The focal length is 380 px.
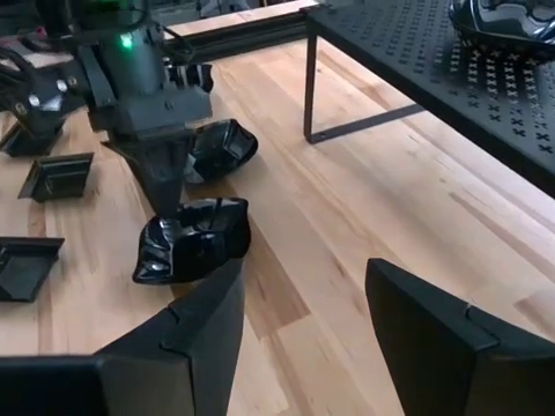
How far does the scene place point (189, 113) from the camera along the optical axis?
23.1 cm

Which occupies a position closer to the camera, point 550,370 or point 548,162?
point 550,370

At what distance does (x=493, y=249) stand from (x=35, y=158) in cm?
47.9

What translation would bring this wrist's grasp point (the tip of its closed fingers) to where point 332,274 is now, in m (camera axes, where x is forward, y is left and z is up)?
(0.191, -0.034, -0.035)

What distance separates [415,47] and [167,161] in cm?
20.2

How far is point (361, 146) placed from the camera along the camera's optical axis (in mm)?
418

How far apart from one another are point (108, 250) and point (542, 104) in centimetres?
33.5

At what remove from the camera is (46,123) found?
242 millimetres

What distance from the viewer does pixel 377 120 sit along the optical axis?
0.45 m

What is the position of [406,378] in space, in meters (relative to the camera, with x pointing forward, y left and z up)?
(0.081, -0.028, -0.037)

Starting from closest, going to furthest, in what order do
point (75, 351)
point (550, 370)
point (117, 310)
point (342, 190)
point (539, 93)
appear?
1. point (550, 370)
2. point (539, 93)
3. point (75, 351)
4. point (117, 310)
5. point (342, 190)

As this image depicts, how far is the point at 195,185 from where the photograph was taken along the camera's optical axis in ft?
1.25

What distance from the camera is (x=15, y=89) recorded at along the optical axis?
233 millimetres

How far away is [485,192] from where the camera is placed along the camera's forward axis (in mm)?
360

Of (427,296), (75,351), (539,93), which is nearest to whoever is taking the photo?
(427,296)

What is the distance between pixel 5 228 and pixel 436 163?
43.1 centimetres

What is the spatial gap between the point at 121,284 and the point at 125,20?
19.7 centimetres

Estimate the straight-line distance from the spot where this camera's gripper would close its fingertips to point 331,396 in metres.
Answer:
0.16

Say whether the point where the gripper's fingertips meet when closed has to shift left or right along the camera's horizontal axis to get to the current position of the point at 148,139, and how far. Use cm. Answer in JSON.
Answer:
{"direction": "left", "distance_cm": 9.6}

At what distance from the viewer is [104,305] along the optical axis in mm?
288

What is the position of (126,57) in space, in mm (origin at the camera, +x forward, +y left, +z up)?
(254, 103, 103)

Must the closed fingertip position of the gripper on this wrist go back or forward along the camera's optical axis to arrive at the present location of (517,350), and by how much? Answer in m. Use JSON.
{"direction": "back", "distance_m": 0.052}

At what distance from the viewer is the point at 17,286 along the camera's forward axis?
0.30 m

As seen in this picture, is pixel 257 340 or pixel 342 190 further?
pixel 342 190

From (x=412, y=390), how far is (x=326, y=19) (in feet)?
1.04

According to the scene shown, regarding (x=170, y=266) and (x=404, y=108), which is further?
(x=404, y=108)

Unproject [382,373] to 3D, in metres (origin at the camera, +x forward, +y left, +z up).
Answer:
(0.245, -0.069, -0.109)
